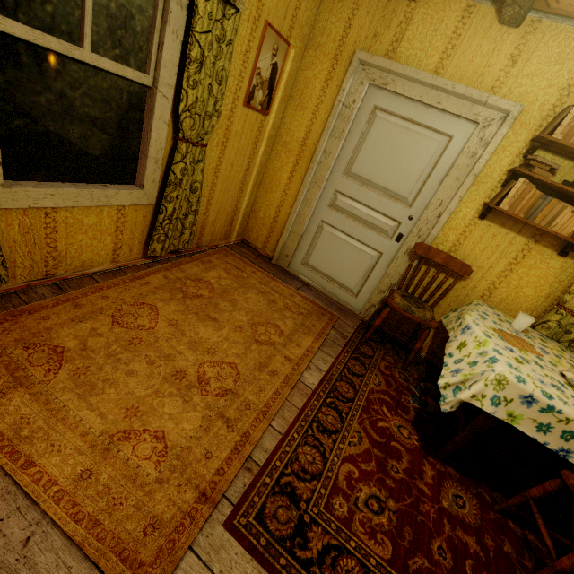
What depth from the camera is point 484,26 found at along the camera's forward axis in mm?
2297

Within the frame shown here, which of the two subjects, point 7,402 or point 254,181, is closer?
point 7,402

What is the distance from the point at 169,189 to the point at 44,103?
0.89 meters

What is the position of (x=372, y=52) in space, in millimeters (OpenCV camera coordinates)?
(803, -2198, 2689)

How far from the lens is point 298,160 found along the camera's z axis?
3.29m

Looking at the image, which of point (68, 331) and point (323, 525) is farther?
point (68, 331)

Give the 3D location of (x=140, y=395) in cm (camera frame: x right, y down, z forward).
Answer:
(-82, 61, 160)

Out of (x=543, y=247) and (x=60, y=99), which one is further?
(x=543, y=247)

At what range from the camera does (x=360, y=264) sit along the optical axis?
10.9 ft

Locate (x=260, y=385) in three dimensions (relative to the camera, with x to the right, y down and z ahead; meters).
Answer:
(-0.18, 0.68, 1.99)

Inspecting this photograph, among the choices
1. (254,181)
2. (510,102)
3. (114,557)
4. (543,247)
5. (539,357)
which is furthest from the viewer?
(254,181)

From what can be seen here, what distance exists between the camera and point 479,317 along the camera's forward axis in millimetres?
2240

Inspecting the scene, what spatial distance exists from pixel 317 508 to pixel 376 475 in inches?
19.0

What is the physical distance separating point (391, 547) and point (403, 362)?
1.71 meters

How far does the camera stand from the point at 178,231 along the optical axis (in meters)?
2.71

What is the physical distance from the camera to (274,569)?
1.21m

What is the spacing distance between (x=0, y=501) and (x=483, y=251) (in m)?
3.54

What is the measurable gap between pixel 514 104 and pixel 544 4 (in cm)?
62

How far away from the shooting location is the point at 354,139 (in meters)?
3.00

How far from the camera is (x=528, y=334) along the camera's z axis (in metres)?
2.37

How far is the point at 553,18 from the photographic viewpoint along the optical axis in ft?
6.95

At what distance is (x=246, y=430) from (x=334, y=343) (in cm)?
132

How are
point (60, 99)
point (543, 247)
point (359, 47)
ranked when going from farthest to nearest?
point (359, 47) → point (543, 247) → point (60, 99)
